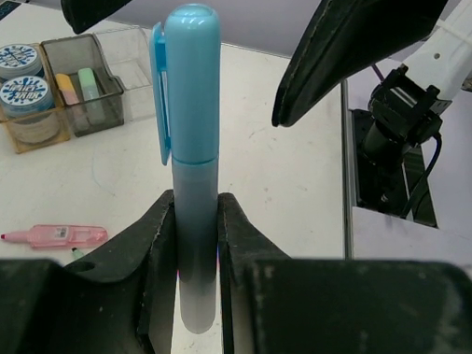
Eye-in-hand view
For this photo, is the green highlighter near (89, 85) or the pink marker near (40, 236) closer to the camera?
The pink marker.
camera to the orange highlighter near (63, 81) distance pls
572 millimetres.
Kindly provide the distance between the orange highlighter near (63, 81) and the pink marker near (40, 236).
267 millimetres.
